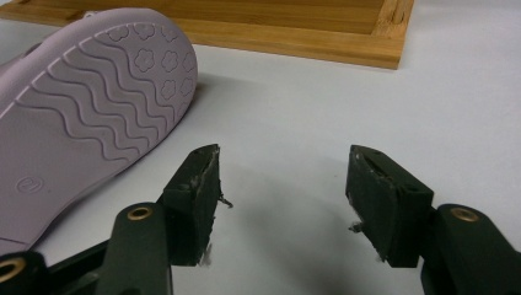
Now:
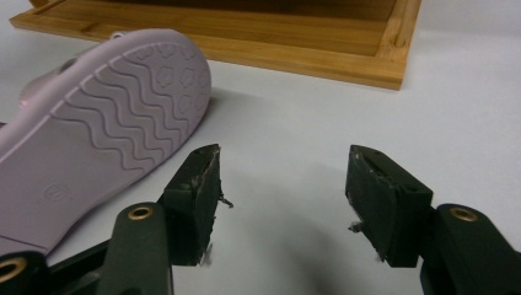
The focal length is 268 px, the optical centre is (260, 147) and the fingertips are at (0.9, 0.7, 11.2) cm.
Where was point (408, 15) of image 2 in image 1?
out of view
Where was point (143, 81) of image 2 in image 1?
[119, 65]
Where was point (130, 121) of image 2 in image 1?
[108, 108]
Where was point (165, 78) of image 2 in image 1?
[144, 61]
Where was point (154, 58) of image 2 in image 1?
[130, 39]
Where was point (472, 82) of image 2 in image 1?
[474, 59]
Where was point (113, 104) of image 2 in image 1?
[87, 90]
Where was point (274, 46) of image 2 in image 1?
[265, 27]
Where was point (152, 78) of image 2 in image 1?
[130, 61]
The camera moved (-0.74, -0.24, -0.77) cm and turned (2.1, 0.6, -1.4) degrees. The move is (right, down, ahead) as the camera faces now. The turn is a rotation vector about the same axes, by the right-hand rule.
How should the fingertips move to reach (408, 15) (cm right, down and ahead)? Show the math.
In image 1: out of view, so can't triangulate
Depth by eye ≈ 21.0 cm
Right of the camera ≈ 11.8 cm
Down from the camera ≈ -10.5 cm
Offset = (right, down, depth) − fingertips = (11.8, -10.5, 21.0) − (0.9, 0.7, 11.2) = (10.9, -11.2, 9.8) cm
Between the fingers? no
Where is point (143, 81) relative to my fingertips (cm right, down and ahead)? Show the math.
In image 1: (119, 65)
Lens distortion: small
Without the rotation = (119, 65) rotated by (-2.1, -0.6, 1.4) degrees = (119, 72)
Shift in x = 119 − 143 = -24 px
Pixels from centre = 119 − 260 = -141 px
Depth = (focal length × move right − pixels from centre × move ahead) ÷ shift = (268 × (-0.74) − (-141) × (-0.77)) ÷ (-24) = (-198.32 − 108.57) ÷ (-24) = -306.89 ÷ (-24) = 12.8 cm
Right of the camera = (x − centre x) × depth ÷ focal length = (143 − 260) × 12.8 ÷ 268 = -5.6 cm
Down from the camera = (y − centre y) × depth ÷ focal length = (81 − 147) × 12.8 ÷ 268 = -3.2 cm
Offset = (right, down, depth) − fingertips = (-5.6, -3.2, 12.8) − (0.9, 0.7, 11.2) = (-6.5, -3.9, 1.6) cm
Between the fingers? no
